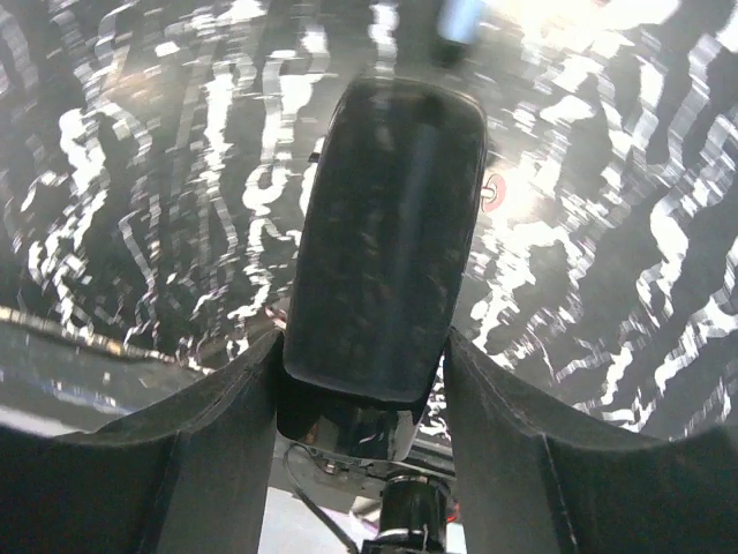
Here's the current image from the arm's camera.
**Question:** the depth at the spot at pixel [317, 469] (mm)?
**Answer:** 453

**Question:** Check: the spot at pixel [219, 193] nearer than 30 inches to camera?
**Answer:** yes

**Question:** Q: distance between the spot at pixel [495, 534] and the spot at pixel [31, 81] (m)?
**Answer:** 0.361

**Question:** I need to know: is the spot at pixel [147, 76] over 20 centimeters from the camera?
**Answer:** yes

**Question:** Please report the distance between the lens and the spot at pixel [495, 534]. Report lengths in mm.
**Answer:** 87

